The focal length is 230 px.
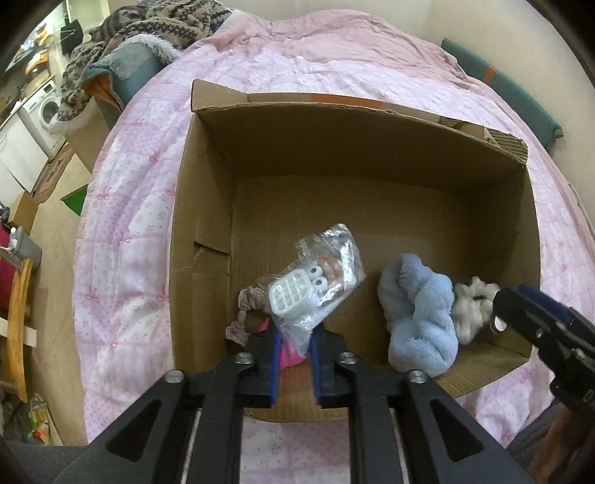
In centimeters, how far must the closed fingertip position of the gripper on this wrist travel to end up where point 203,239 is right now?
7.7

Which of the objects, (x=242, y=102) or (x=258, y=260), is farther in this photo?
(x=242, y=102)

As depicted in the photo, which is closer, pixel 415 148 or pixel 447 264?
pixel 415 148

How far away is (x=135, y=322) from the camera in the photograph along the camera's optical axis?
0.633 feet

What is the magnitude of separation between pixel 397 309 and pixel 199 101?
22.1cm

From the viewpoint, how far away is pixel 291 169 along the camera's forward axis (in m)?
0.203

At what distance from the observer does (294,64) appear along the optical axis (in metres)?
0.526

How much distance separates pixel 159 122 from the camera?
27.7 cm

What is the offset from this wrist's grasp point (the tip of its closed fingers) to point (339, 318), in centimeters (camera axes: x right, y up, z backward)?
(4.1, -2.5, -7.0)

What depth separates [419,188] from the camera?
0.708 ft

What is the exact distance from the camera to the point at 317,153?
0.172 metres

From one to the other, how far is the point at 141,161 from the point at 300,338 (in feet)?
1.029

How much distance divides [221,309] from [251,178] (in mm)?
127

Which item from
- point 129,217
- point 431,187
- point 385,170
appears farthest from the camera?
point 129,217

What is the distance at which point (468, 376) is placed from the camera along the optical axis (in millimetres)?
120

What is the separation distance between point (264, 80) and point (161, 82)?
234 mm

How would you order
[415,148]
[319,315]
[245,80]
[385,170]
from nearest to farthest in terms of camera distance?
[319,315] → [415,148] → [385,170] → [245,80]

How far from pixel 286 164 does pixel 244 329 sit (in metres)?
0.152

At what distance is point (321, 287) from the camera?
10.3 cm

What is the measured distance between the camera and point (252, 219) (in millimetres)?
213

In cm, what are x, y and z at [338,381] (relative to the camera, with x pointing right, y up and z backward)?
(1.5, -4.5, -7.0)

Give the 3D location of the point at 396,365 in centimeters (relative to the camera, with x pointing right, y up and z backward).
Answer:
(8.0, -8.8, -15.2)

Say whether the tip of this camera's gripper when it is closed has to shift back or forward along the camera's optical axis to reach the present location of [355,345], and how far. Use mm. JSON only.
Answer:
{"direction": "forward", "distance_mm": 64}

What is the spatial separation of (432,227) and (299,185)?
0.147m

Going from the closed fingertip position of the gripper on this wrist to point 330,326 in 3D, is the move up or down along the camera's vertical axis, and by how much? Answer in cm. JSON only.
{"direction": "down", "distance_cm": 3.2}

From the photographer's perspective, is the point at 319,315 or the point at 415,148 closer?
the point at 319,315

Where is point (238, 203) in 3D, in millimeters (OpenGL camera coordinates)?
(-55, 48, -215)
